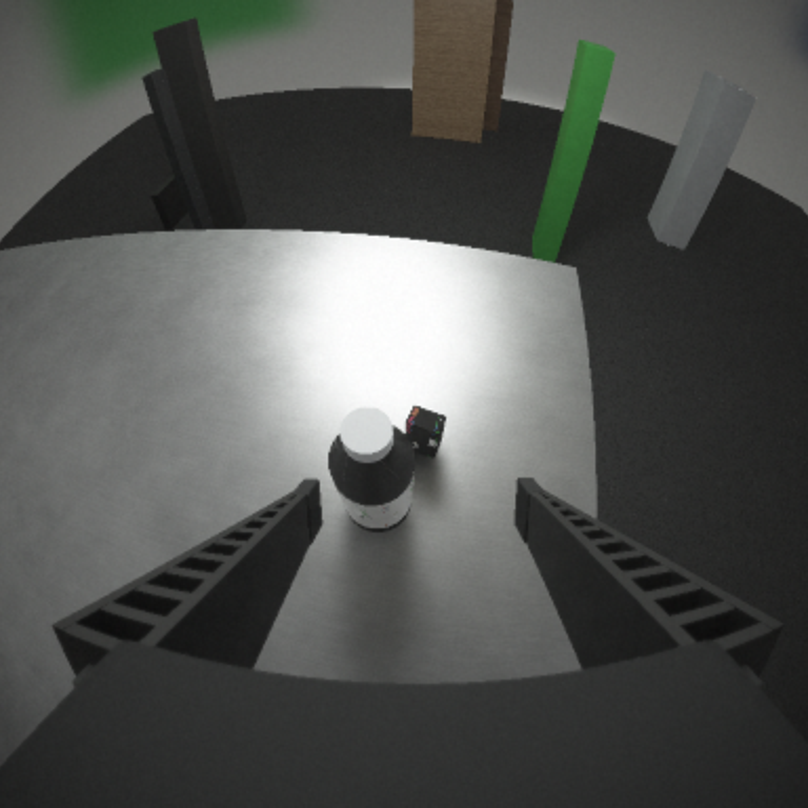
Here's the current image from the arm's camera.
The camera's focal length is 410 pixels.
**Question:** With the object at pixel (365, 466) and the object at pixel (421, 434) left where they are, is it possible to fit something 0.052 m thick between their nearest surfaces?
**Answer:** No

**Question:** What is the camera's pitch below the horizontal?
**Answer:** 59°

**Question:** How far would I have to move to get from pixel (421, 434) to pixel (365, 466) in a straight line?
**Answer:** 0.106 m

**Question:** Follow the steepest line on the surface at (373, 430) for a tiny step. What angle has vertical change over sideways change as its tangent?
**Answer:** 0°

